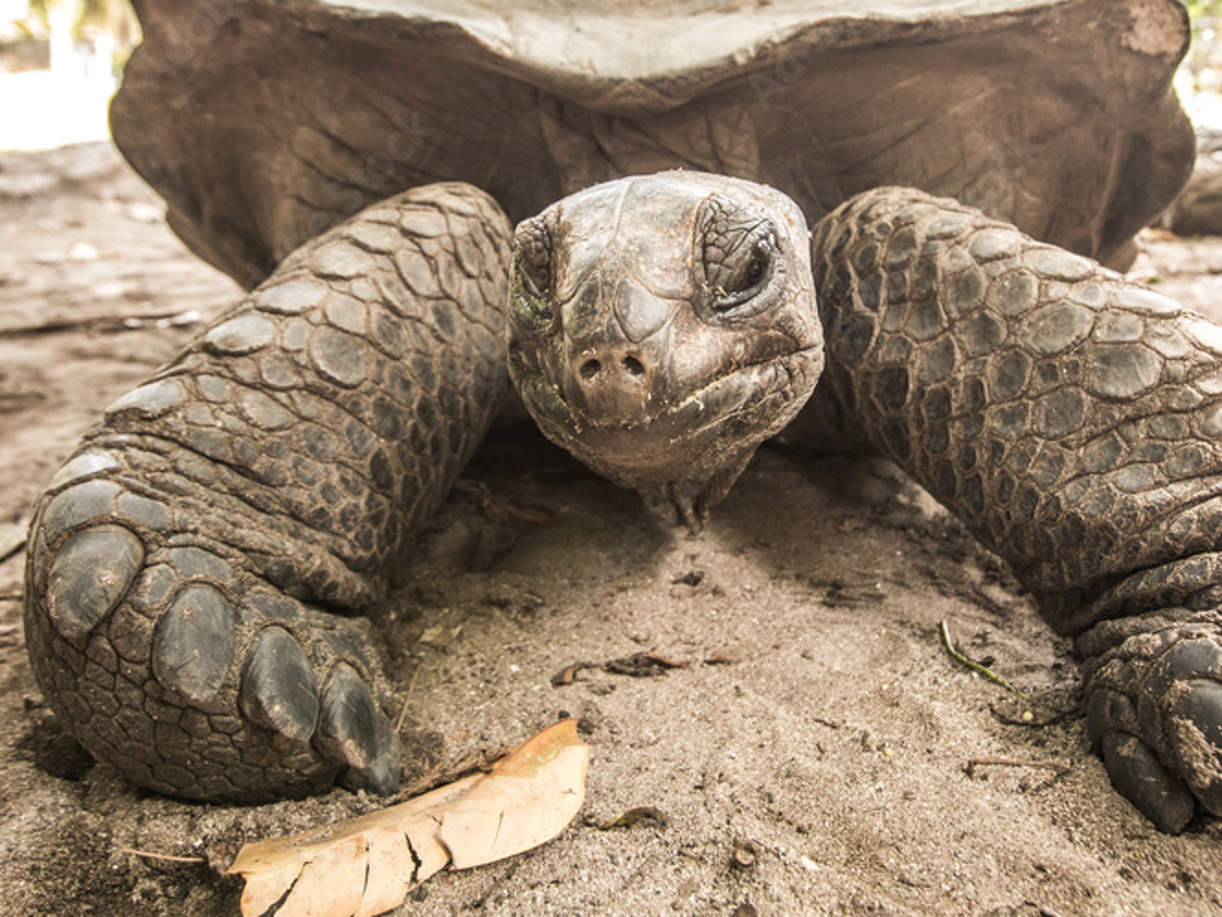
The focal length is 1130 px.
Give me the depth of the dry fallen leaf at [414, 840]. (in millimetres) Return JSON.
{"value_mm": 393}
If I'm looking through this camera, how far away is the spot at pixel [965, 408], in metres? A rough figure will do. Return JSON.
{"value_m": 0.52}
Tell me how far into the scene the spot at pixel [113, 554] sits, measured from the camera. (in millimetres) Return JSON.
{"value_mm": 417}
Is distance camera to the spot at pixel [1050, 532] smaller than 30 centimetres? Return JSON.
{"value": false}
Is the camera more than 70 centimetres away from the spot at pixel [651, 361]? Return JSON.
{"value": false}
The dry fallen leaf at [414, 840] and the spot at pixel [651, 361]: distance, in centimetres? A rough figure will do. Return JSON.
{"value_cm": 19}
